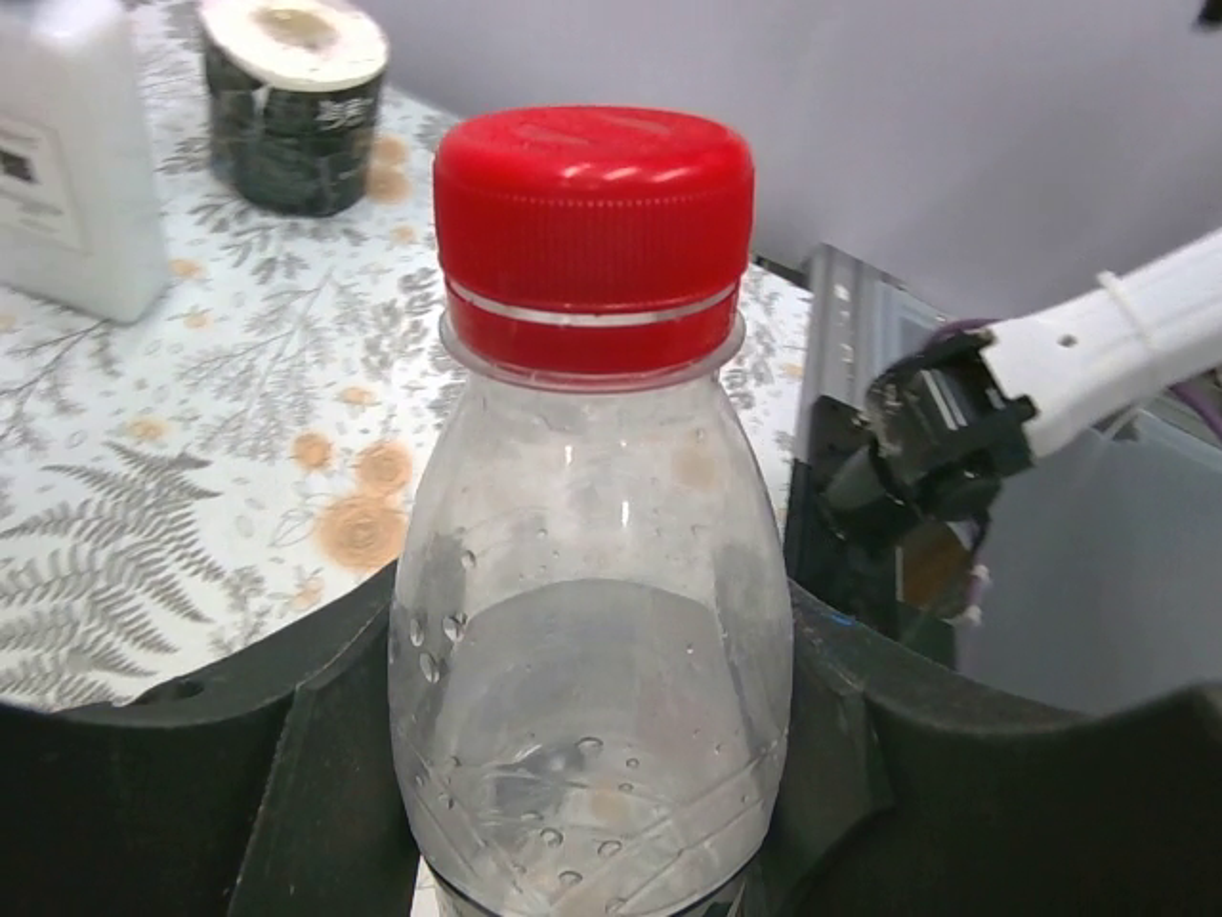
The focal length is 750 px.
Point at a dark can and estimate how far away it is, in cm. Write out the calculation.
Location: (296, 96)
Edges: (210, 108), (379, 108)
Span in the image = 379 - 210 = 169 px
Physical span: about 9.6 cm
Depth = focal length * physical span / span in the image = 750 * 9.6 / 169 = 42.6 cm
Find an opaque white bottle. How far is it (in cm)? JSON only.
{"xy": [69, 172], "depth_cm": 32.8}
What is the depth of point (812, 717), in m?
0.087
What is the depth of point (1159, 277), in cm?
35.4
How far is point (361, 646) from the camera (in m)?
0.091
